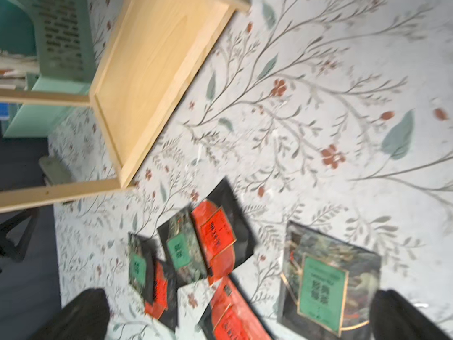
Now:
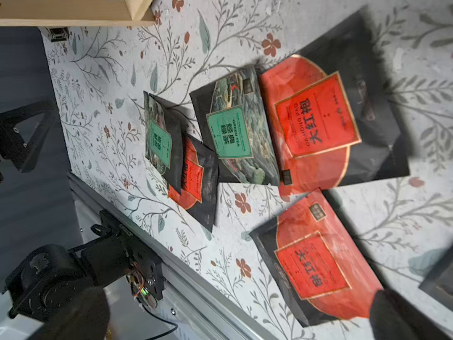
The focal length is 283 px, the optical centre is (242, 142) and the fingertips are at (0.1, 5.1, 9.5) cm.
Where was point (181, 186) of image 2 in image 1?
[153, 299]
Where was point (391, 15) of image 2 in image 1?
[235, 179]
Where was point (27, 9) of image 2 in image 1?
[51, 194]
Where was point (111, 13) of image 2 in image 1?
[108, 185]
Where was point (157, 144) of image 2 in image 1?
[136, 269]
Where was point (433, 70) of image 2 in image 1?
[254, 201]
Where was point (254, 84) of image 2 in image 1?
[187, 217]
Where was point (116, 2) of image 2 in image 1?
[111, 179]
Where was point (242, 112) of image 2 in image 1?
[184, 235]
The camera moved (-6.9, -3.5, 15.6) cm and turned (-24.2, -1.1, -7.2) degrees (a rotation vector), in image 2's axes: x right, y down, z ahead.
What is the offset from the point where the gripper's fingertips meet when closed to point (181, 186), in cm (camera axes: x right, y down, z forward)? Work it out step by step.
Match in image 1: (153, 299)
Lens distortion: small, but non-square pixels can throw off triangulation
Estimated depth ≈ 29.8 cm
Right of the camera ≈ -6.4 cm
Down from the camera ≈ 4.3 cm
Offset = (right, down, depth) - fingertips = (-6.4, 4.3, 29.8) - (0.1, 5.1, 9.5) = (-6.5, -0.8, 20.3) cm
Between the fingers? no
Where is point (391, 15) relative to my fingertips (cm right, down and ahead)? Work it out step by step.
Match in image 1: (235, 179)
Lens distortion: small
Corrected for the turn = (235, 179) rotated by (24.2, 1.1, 7.2) degrees = (243, 56)
Parallax in x = 243 - 391 = -148 px
Pixels from centre = 243 - 242 = 1 px
Depth = (focal length × move right - pixels from centre × move ahead) / parallax = (283 × (-6.9) - 1 × 15.6) / (-148) = (-1952.7 - 15.6) / (-148) = -1968.3 / (-148) = 13.3 cm
Right of the camera ≈ 7.1 cm
Down from the camera ≈ -5.6 cm
Offset = (right, down, depth) - fingertips = (7.1, -5.6, 13.3) - (0.1, 5.1, 9.5) = (7.0, -10.7, 3.8) cm
Between the fingers? no
